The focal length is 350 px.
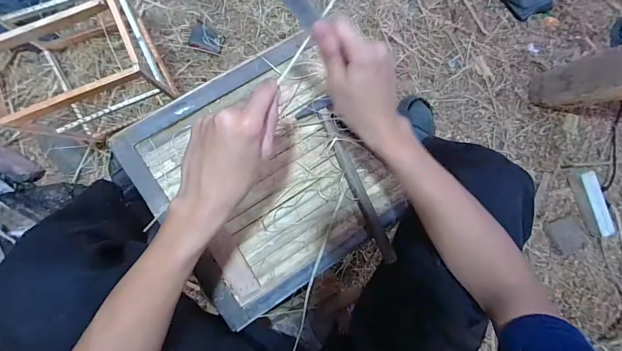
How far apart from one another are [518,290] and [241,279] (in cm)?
36.0

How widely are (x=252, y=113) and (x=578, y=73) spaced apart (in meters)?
0.860

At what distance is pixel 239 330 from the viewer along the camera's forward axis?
531 mm

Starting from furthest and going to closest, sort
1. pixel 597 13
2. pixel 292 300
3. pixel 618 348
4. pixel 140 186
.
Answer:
1. pixel 597 13
2. pixel 618 348
3. pixel 292 300
4. pixel 140 186

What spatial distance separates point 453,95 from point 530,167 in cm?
28.4

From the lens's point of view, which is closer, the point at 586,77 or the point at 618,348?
the point at 586,77

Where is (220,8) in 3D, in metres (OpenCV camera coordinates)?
(-0.230, -0.423, 0.892)

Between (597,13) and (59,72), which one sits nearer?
(59,72)

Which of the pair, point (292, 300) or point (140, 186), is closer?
point (140, 186)

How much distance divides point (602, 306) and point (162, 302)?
1122mm

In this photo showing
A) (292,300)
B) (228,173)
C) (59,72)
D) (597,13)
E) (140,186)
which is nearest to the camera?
(228,173)

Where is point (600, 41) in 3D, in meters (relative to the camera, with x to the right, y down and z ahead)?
(0.847, -0.391, 1.028)

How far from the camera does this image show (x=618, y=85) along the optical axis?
70.7 centimetres

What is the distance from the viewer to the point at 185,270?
32.2 cm

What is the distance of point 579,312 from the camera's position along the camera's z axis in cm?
93.0

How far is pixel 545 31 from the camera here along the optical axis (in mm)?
985

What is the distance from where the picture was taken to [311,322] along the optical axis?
0.610 meters

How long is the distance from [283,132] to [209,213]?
0.256 metres

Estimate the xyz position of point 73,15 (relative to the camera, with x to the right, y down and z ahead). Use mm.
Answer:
(-349, -234, 516)

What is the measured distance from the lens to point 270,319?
0.628m

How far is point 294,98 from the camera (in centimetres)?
56.1

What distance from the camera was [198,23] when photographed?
877 millimetres

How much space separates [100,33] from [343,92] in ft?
2.325
